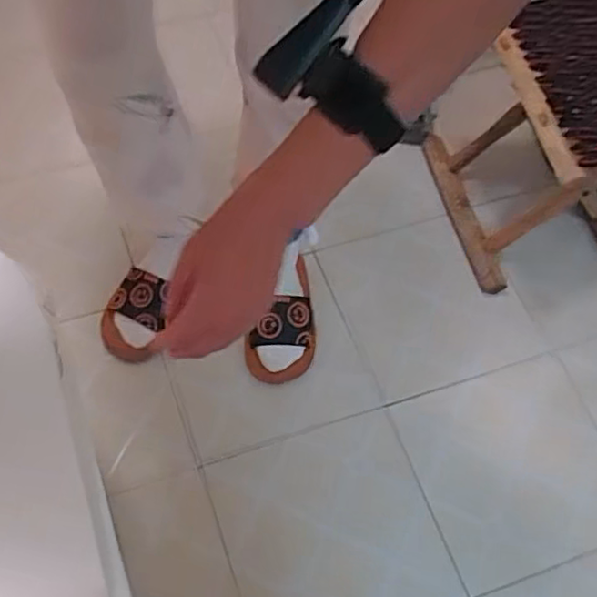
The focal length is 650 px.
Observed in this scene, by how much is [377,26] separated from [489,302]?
0.70m

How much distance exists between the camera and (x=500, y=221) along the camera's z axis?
1.08 metres

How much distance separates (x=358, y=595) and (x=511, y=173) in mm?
701

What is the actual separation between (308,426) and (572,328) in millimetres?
432

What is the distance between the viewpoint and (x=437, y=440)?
0.95 meters

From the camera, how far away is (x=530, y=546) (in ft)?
2.88

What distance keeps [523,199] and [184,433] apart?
643 mm

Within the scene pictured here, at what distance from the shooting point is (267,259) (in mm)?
460

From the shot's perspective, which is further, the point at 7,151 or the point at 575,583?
the point at 7,151

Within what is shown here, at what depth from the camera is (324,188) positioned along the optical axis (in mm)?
445

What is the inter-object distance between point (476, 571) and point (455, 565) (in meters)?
0.03

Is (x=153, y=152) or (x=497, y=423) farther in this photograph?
(x=497, y=423)

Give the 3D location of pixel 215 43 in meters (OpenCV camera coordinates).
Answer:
(-0.164, -0.483, 1.312)

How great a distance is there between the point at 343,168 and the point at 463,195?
0.73 m

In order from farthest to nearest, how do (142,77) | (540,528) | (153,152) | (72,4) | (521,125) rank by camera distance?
(521,125) > (540,528) > (153,152) > (142,77) > (72,4)

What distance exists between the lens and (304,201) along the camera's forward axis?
449mm

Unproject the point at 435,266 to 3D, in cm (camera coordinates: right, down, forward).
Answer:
(22.2, -4.7, 108.6)

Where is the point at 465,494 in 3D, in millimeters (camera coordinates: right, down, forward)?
(239, 284, 914)

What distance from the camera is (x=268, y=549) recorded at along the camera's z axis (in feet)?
2.88

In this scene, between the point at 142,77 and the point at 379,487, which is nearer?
the point at 142,77

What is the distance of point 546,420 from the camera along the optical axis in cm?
96.2

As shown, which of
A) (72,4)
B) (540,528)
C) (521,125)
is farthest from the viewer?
(521,125)

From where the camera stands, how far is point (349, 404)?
0.98 metres
